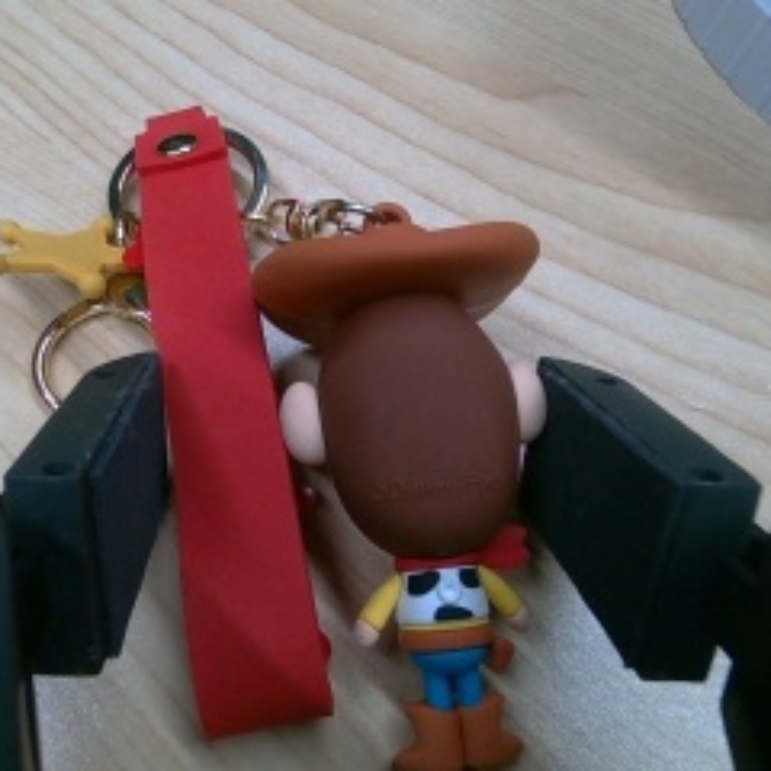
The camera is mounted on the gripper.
<question>Width of the red strap please. [cm]</question>
<answer>~1.4 cm</answer>
<question>Compute the real length of the red strap. [cm]</question>
<answer>~9.6 cm</answer>
<question>Which of the yellow star or the keychain is the shorter distance from the camera?</question>
<answer>the keychain</answer>
